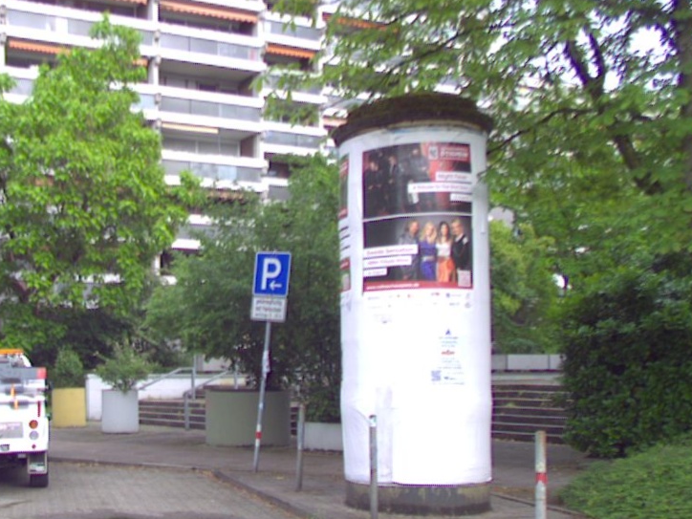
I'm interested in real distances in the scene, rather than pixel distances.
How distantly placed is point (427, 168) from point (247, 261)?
6105 millimetres

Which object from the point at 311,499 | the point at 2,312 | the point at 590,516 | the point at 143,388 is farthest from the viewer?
the point at 2,312

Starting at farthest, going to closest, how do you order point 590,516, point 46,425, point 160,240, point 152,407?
point 160,240 → point 152,407 → point 46,425 → point 590,516

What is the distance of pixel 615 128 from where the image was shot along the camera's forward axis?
37.0 feet

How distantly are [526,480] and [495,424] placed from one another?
3135mm

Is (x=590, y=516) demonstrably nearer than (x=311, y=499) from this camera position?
Yes

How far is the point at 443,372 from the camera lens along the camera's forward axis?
32.6ft

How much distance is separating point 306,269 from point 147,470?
408 cm

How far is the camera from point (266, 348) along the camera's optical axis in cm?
1737

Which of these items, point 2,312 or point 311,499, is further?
point 2,312

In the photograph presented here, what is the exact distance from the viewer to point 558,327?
15.3 meters

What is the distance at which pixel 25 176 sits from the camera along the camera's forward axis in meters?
27.2

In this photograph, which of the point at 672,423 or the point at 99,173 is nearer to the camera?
the point at 672,423

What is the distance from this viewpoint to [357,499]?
10.2 metres

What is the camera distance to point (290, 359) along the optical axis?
17425 millimetres

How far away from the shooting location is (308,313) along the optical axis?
1578cm

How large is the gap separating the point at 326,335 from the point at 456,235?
19.8ft

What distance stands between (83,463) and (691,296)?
364 inches

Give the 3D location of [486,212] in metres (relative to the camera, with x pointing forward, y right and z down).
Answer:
(10.46, 1.37, -0.44)

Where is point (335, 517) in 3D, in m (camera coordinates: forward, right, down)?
(9.67, -0.09, 2.52)

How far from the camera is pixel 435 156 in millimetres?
10222

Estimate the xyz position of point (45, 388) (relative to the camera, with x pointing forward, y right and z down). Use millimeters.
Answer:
(11850, -3858, 1598)

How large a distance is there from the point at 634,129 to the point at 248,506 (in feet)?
18.1
